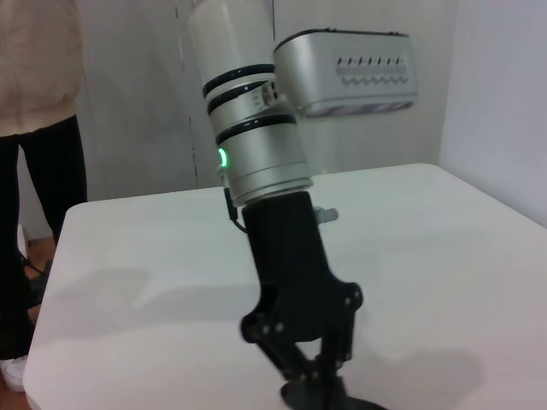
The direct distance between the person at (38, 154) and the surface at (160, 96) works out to twenty-seven inches.
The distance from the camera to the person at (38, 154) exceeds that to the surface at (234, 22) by forty-two inches.
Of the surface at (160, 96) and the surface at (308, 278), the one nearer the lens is the surface at (308, 278).
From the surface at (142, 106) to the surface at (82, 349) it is sixty-four inches.
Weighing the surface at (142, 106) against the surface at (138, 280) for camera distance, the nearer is the surface at (138, 280).
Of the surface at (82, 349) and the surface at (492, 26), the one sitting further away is the surface at (492, 26).
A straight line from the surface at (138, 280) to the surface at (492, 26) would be twenty-three inches long.
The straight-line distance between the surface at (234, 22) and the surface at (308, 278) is six inches.
